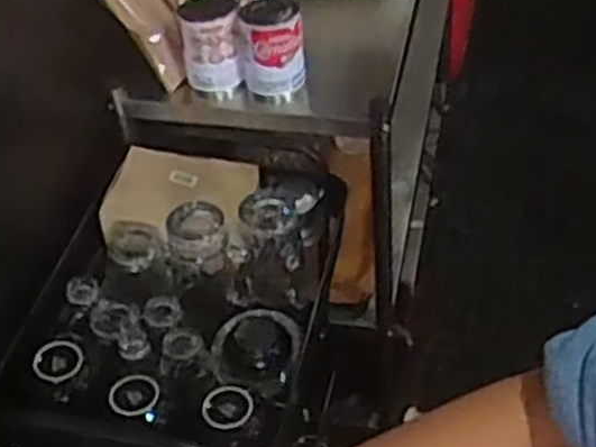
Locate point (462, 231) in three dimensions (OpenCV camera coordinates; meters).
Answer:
(0.366, 0.019, 1.968)

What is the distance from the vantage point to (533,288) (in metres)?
2.060

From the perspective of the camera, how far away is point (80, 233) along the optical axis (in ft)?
3.399

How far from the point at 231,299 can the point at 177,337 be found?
0.317 ft

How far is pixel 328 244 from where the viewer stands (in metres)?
1.084

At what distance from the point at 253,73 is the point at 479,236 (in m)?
1.072

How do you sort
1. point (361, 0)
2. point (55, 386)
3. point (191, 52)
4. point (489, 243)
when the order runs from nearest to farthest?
point (55, 386), point (191, 52), point (361, 0), point (489, 243)

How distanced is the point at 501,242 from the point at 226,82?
1.120m

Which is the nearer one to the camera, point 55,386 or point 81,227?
point 55,386

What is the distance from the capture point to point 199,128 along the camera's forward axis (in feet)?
3.527

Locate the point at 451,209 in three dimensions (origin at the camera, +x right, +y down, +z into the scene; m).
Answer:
(0.342, -0.031, 1.972)

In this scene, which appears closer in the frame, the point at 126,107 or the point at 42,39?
the point at 42,39

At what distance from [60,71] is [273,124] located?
0.251 meters

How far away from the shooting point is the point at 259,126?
41.66 inches

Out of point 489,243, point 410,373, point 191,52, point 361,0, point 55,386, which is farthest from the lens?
point 489,243

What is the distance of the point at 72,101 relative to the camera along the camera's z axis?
1031mm

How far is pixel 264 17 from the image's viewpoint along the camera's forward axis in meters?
1.013

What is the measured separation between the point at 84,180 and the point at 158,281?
169 mm

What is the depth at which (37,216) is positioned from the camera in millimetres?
1020

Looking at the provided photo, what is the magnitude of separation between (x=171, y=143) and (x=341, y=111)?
357 mm

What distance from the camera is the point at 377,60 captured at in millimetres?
1266

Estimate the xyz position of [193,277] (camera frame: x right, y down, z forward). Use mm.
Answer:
(-118, 61, 1001)

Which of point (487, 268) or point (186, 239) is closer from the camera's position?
point (186, 239)
